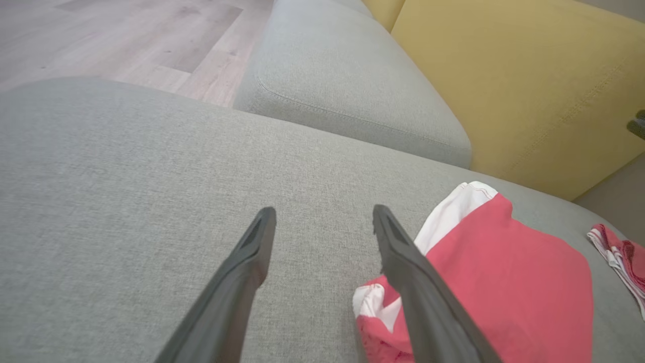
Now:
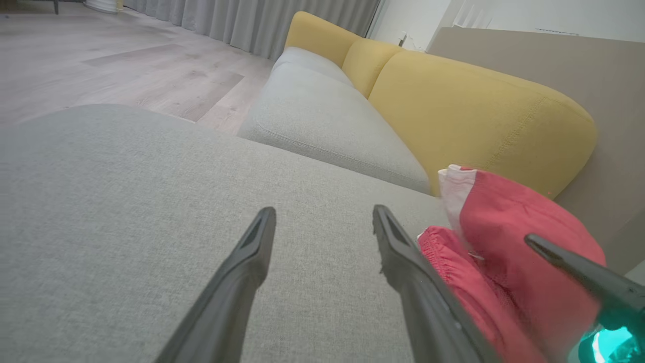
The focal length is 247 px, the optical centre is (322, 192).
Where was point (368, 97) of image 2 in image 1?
[390, 30]
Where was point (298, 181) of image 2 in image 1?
[320, 187]
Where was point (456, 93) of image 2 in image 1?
[514, 29]
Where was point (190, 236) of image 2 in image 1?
[164, 333]
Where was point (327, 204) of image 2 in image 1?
[363, 225]
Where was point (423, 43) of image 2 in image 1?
out of view
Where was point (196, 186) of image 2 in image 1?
[173, 223]
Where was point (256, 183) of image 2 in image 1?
[262, 202]
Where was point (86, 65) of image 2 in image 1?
[62, 11]
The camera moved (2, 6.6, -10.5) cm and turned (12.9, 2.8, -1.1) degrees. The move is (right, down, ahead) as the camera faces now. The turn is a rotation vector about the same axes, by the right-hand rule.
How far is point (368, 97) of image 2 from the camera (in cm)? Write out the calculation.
In image 1: (390, 30)
Lens distortion: small
Without the rotation = (390, 30) rotated by (-12.9, -2.8, 1.1) degrees = (373, 103)
Shift in y = 103 - 97 = 6 px, too small to triangulate
Depth by eye ≈ 161.6 cm
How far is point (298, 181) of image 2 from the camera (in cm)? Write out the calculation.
In image 1: (320, 187)
Lens distortion: small
Without the rotation = (320, 187) rotated by (-12.9, -2.8, 1.1) degrees = (307, 243)
Shift in y = 243 - 181 = 62 px
Pixels from centre = 243 - 192 = 51 px
Depth = (focal length · move down - pixels from centre · move ahead) / shift = (247 · 6.6 - 51 · (-10.5)) / 62 = (1630.2 - (-535.5)) / 62 = 2165.7 / 62 = 34.9 cm
